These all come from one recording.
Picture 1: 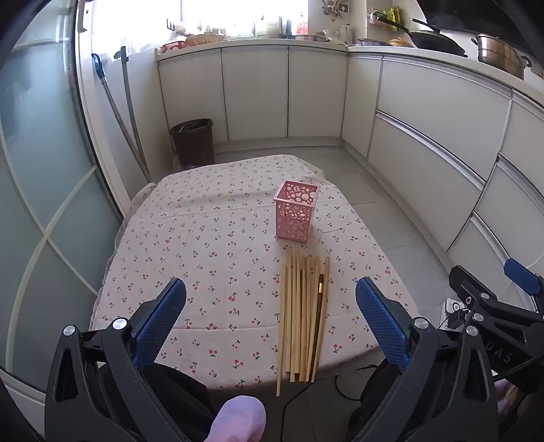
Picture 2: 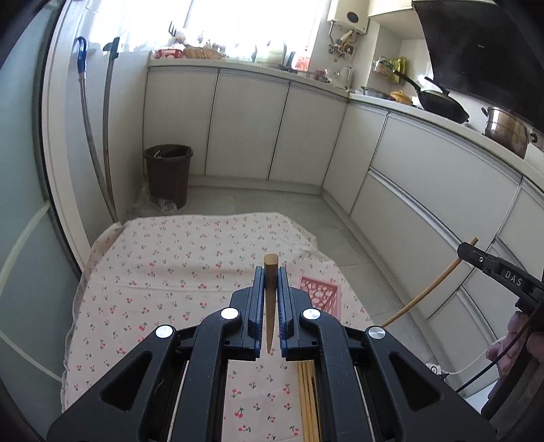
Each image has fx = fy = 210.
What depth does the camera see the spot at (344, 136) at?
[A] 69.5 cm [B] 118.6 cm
[B] 118.6 cm
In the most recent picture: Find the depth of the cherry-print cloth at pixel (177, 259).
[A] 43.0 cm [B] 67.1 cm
[A] 43.0 cm
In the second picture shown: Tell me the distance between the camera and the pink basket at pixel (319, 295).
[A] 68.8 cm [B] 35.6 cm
[B] 35.6 cm
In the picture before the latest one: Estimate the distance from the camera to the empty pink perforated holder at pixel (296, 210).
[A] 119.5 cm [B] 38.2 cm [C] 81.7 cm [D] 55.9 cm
[B] 38.2 cm
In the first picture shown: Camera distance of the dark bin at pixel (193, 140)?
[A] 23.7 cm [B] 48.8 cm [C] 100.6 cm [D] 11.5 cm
[C] 100.6 cm
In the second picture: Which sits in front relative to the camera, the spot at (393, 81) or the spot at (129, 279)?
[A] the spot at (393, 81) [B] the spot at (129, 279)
[B] the spot at (129, 279)
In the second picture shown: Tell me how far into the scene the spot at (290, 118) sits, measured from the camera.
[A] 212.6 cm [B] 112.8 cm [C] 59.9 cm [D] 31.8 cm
[B] 112.8 cm
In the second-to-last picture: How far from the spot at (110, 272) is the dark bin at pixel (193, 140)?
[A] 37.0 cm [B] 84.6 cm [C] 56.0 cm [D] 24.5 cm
[B] 84.6 cm
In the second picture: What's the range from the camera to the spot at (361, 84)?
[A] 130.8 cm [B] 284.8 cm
[A] 130.8 cm
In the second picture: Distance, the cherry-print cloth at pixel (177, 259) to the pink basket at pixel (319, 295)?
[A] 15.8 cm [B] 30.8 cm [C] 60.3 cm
[B] 30.8 cm
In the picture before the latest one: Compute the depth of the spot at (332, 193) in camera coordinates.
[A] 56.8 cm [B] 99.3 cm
[A] 56.8 cm
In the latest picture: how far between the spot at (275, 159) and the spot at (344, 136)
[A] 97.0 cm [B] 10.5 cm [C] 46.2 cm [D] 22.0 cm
[C] 46.2 cm
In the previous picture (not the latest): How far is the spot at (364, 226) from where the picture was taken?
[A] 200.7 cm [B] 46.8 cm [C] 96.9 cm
[B] 46.8 cm
